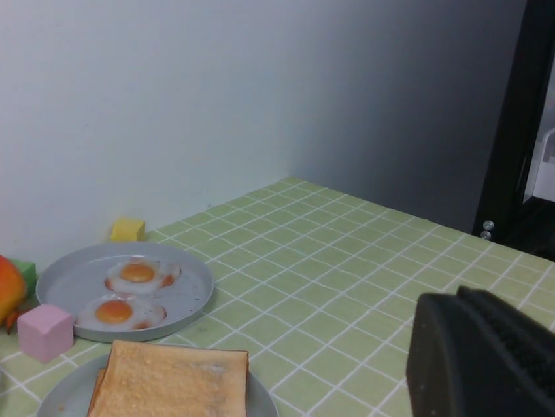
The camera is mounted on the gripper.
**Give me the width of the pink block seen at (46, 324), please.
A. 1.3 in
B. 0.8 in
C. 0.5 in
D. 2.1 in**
D. 2.1 in

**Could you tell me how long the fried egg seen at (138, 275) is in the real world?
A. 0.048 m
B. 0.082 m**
B. 0.082 m

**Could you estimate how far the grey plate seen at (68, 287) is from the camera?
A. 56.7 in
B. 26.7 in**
B. 26.7 in

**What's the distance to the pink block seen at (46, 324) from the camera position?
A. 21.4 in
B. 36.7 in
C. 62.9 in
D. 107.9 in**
A. 21.4 in

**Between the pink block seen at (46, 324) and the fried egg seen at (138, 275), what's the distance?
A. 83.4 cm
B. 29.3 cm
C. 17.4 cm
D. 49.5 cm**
C. 17.4 cm

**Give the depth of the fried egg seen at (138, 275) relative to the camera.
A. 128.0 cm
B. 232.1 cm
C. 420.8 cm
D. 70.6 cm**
D. 70.6 cm

